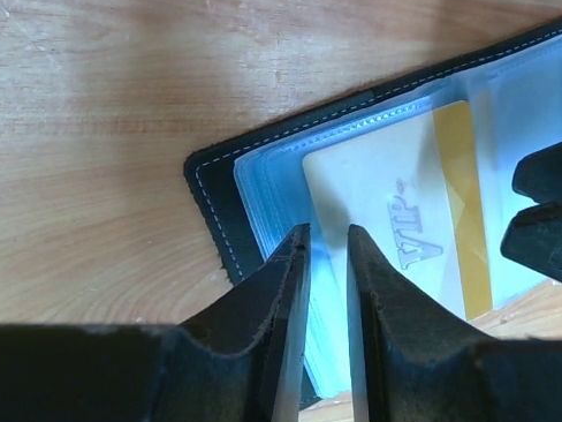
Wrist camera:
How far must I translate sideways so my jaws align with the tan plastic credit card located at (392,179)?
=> Right 20 mm.
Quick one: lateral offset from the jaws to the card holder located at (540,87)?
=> Right 70 mm.
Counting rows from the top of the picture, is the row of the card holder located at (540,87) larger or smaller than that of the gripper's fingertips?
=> Smaller.
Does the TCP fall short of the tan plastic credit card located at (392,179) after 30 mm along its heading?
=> No.
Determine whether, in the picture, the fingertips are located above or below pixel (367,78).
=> Below.
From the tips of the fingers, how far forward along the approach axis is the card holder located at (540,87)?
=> 45 mm.
